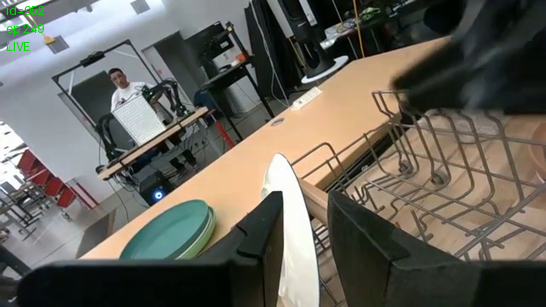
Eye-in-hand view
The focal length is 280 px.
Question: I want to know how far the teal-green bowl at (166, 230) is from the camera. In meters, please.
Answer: 0.80 m

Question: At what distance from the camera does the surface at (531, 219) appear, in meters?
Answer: 0.34 m

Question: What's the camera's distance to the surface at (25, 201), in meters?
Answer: 4.55 m

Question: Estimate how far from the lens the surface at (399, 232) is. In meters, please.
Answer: 0.07 m

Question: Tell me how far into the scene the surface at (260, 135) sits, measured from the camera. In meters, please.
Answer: 1.29 m

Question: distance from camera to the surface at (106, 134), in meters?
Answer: 2.97 m

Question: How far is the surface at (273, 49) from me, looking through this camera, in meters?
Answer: 3.52 m

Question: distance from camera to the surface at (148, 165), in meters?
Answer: 3.16 m

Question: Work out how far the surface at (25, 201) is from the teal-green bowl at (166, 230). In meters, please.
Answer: 5.40 m

